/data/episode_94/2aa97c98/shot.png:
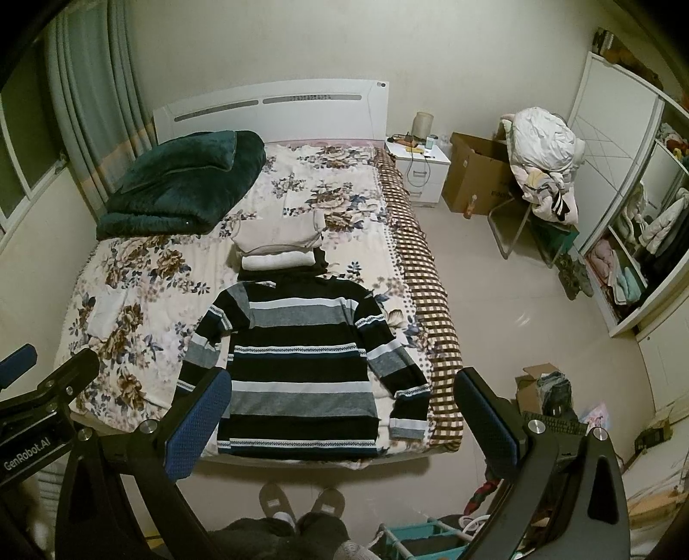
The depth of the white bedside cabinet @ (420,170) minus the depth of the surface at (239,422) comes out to 40.2 in.
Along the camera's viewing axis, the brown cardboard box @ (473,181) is 66.4 in out.
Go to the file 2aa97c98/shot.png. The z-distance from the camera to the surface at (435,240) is 69.3 in.
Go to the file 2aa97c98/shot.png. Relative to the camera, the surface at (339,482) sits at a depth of 34.3 in.
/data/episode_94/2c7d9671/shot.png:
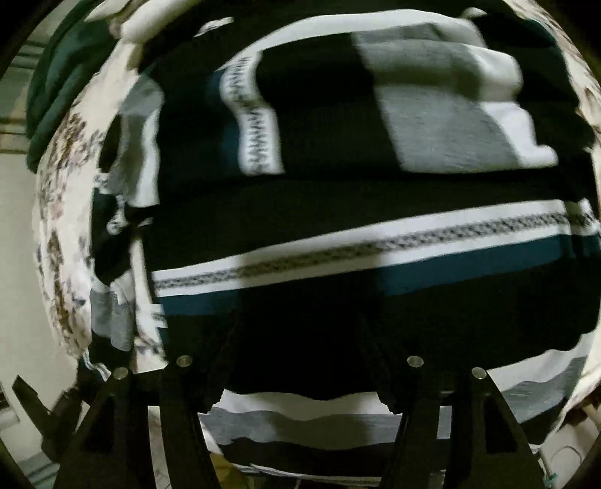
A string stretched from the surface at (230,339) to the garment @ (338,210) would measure 2.7 in.
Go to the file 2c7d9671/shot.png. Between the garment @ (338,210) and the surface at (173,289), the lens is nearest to the garment @ (338,210).
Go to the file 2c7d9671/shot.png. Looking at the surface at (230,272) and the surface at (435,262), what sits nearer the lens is the surface at (435,262).
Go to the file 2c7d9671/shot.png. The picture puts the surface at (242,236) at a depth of 4.1 in.
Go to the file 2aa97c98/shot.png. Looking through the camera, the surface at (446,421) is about 25.4 in away.
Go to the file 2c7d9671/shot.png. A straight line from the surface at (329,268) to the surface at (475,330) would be 3.1 in long.
